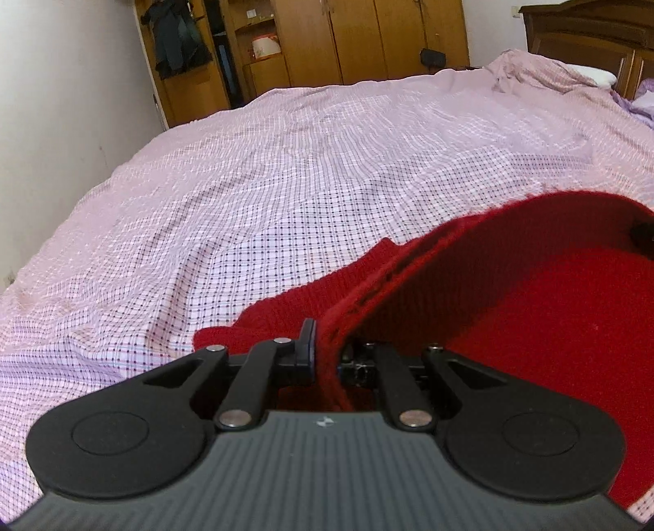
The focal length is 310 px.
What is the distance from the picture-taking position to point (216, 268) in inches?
10.05

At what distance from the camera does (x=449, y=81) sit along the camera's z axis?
37.11 inches

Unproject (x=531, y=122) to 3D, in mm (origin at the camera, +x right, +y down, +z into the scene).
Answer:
(382, -258, 436)

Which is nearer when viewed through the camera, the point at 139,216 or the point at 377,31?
the point at 139,216

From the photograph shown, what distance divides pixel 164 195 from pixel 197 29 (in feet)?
8.358

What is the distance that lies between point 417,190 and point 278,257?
0.161 metres

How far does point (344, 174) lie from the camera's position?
36.7 cm

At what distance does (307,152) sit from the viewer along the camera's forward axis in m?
0.465

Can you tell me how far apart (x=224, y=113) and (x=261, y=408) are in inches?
47.64

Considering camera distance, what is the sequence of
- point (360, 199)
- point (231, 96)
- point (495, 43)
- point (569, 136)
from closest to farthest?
point (360, 199), point (569, 136), point (495, 43), point (231, 96)

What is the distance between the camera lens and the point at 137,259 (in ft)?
0.966

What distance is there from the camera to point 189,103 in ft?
7.921

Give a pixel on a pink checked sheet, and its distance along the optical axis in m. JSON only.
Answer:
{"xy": [307, 172], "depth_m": 0.399}

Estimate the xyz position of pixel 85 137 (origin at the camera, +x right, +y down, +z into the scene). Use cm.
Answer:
(-165.3, -83.3, 147.3)

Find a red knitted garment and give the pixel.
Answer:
(531, 311)

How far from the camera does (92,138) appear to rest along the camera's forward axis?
1.553m

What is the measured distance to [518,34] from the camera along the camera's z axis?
130.1 centimetres

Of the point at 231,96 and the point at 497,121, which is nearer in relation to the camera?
the point at 497,121

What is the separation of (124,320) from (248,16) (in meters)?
3.003
